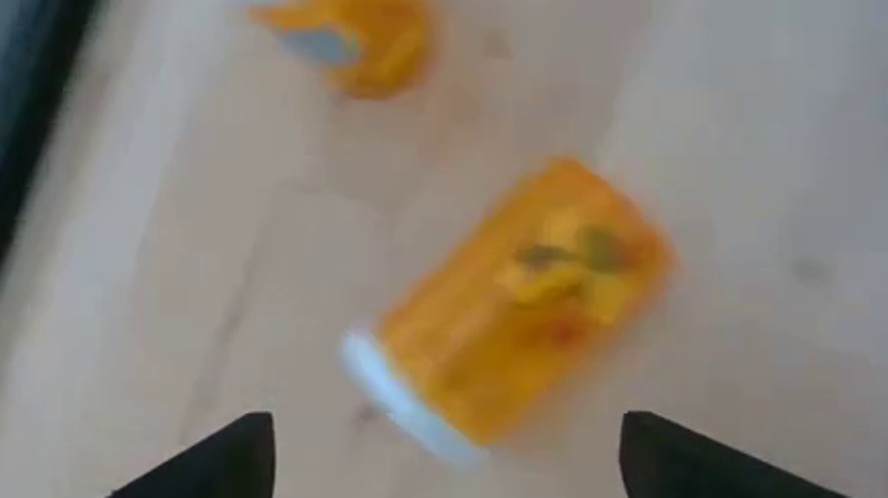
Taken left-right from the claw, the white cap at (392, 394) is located 1 cm left.
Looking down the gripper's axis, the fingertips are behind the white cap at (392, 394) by 3 cm.
